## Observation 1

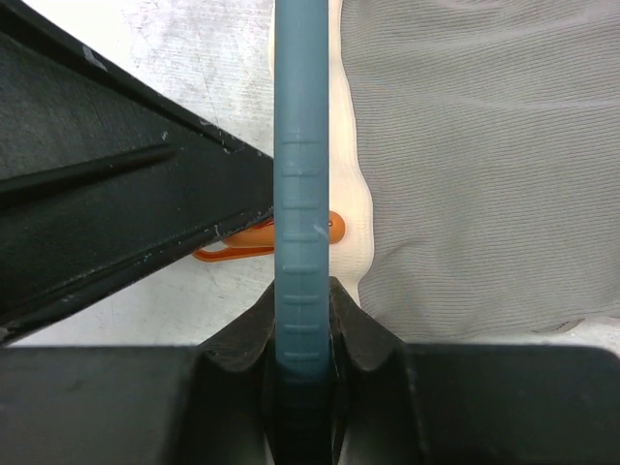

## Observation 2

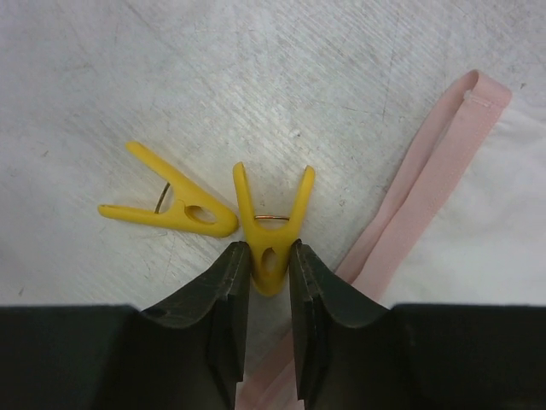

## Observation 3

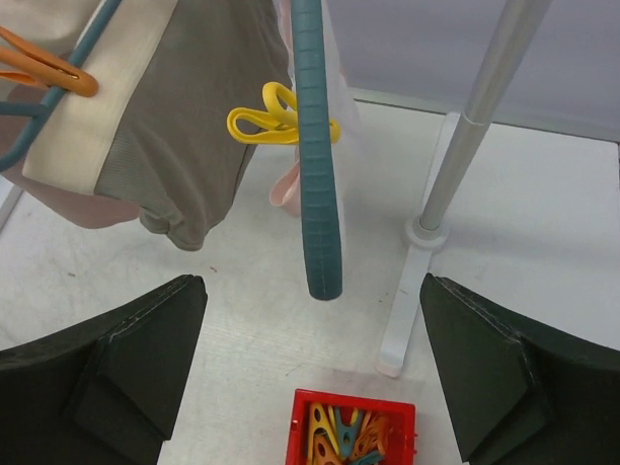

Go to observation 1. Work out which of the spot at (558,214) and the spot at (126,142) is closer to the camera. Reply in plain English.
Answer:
The spot at (126,142), by the look of it.
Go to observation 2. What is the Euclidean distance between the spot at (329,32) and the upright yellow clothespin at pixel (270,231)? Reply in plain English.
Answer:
It's about 9.4 cm.
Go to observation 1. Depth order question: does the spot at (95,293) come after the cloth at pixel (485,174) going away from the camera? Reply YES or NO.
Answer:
NO
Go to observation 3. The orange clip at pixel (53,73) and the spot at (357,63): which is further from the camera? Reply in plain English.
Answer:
The spot at (357,63) is the farther one.
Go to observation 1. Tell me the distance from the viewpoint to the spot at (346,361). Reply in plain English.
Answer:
It's roughly 6.5 cm from the lens.
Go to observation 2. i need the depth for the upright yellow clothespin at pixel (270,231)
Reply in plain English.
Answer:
I'd estimate 14.4 cm.
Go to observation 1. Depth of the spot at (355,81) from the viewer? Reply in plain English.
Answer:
20.5 cm from the camera.
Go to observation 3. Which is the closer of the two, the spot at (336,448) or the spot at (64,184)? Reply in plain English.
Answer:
Should be the spot at (64,184).
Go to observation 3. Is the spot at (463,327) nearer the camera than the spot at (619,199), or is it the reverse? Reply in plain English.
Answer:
I'd say the spot at (463,327).
